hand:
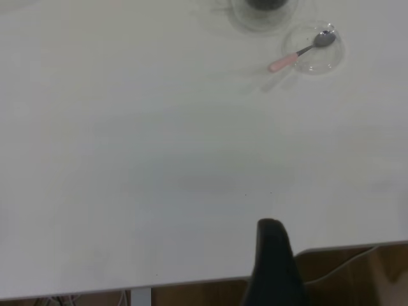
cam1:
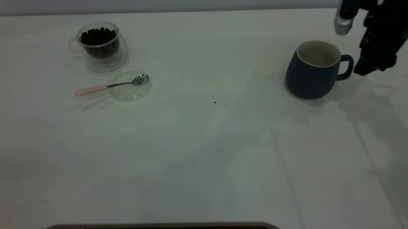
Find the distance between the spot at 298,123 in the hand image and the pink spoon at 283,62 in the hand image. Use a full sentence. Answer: A string stretched from the spot at 298,123 in the hand image to the pink spoon at 283,62 in the hand image would measure 10cm.
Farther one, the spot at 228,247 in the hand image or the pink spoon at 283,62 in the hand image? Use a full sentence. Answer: Of the spot at 228,247 in the hand image and the pink spoon at 283,62 in the hand image, the more remote from the camera is the pink spoon at 283,62 in the hand image.
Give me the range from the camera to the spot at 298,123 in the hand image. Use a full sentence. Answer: The distance from the camera to the spot at 298,123 in the hand image is 53cm.
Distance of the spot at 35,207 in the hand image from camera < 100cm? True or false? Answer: true
